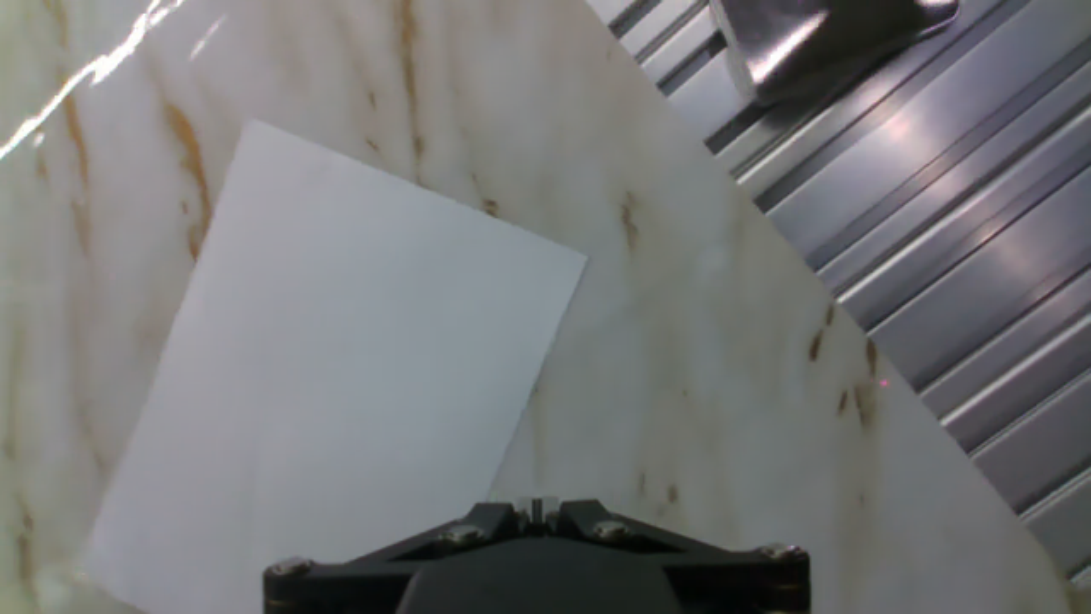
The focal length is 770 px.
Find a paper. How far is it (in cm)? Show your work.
Location: (377, 301)
Edges: (164, 351), (488, 482)
Span in pixels = √((488 − 164)² + (482 − 351)²) = 349 px
Actual span ≈ 20.5 cm
Distance from the camera = focal length × actual span / span in pixels = 770 × 20.5 / 349 = 45.2 cm
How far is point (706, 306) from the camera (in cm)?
40.0
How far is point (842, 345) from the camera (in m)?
0.39
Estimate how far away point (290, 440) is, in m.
0.44
